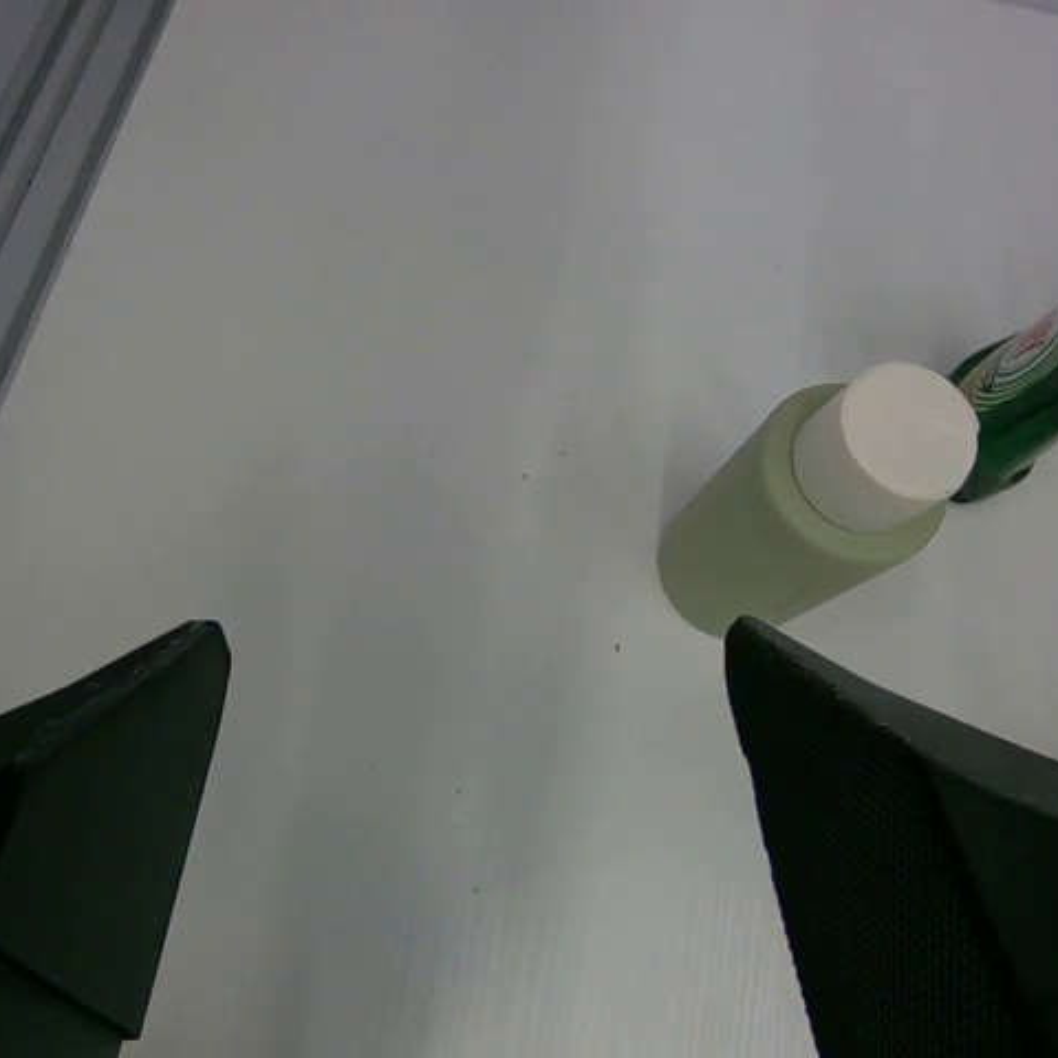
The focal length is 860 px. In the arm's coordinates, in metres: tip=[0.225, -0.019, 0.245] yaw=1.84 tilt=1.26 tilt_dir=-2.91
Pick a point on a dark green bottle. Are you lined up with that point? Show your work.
Dark green bottle: pixel (1052, 375)
Going straight down, the gripper lands at: (415, 780)
Gap right in the picture ≈ 0.248 m
Gap up in the picture ≈ 0.148 m
Picture right, in the arm's axes = (cos(yaw), sin(yaw)) = (cos(1.84), sin(1.84)) = (-0.266, 0.964)
Picture up, in the arm's axes = (-sin(yaw), cos(yaw)) = (-0.964, -0.266)
Move = gap right × picture right + gap up × picture up = 0.248 × (-0.266, 0.964) + 0.148 × (-0.964, -0.266) = (-0.209, 0.200) m
Goal = tip + move = (0.225, -0.019) + (-0.209, 0.200) = (0.016, 0.181) m
Length of the move = √((-0.209)² + 0.200²) = 0.289 m
Lined up (within 0.02 m)? 0.289 ≥ 0.02, so no
